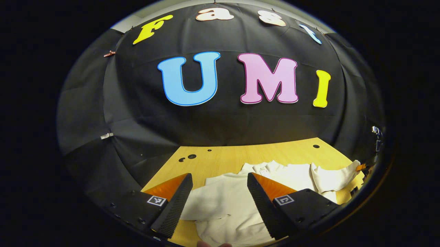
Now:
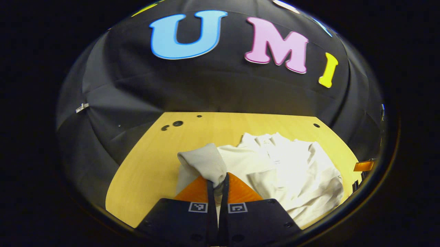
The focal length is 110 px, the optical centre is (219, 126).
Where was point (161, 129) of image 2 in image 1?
[178, 160]
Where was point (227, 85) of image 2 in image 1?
[230, 124]
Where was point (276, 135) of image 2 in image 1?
[272, 163]
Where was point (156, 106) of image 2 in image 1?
[173, 141]
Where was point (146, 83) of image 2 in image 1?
[163, 122]
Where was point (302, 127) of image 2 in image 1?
[300, 150]
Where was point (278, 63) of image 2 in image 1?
[270, 99]
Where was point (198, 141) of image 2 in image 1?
[207, 170]
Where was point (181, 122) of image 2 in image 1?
[195, 156]
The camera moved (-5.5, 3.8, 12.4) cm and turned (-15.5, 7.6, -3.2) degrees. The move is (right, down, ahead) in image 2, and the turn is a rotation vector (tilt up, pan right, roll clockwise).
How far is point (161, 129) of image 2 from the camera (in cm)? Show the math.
Match in image 1: (178, 160)
Lens distortion: too large to triangulate
Estimated depth ≈ 46.7 cm
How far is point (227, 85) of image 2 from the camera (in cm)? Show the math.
Match in image 1: (230, 124)
Lens distortion: too large to triangulate
Estimated depth ≈ 47.9 cm
